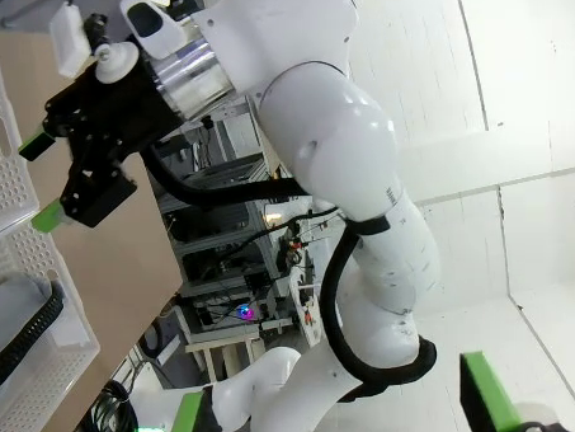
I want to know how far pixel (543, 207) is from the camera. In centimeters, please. I'd say 356.9 cm.
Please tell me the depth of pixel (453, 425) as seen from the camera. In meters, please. I'd estimate 2.832 m.
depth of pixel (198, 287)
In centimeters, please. Around 278.8 cm.
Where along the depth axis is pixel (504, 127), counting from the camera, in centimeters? That's 344.1 cm.
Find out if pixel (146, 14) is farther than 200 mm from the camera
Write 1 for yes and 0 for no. 1
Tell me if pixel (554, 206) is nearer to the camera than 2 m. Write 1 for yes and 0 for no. 0
